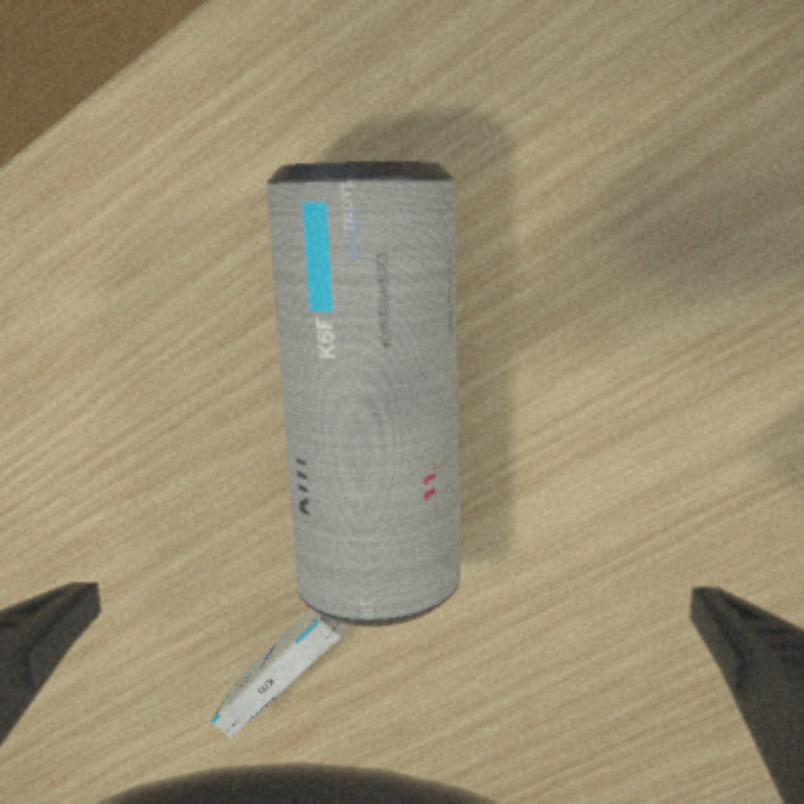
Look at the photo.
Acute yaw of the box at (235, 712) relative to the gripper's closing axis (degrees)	47°
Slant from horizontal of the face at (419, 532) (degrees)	41°
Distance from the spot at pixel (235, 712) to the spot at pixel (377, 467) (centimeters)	12.2 centimeters
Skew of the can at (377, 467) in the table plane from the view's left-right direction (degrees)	88°
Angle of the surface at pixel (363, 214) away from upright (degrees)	77°
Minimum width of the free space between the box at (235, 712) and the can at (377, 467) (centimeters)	1.2 centimeters
